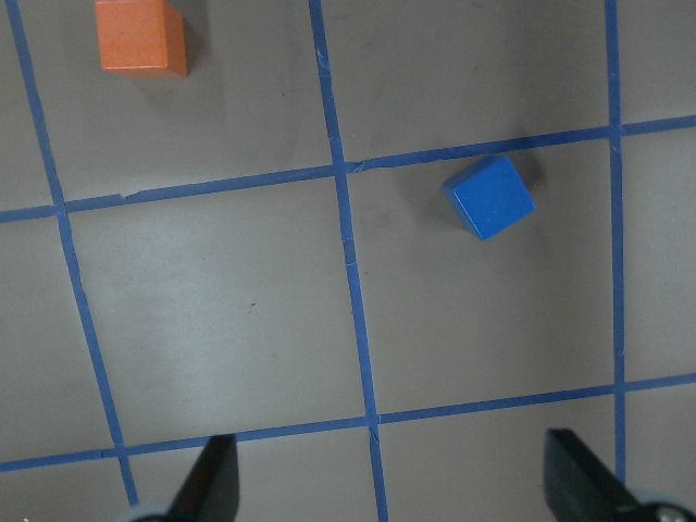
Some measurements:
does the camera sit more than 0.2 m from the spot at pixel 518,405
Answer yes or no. Yes.
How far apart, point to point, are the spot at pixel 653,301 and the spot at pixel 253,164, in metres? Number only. 0.381
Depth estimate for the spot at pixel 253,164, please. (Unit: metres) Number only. 0.434
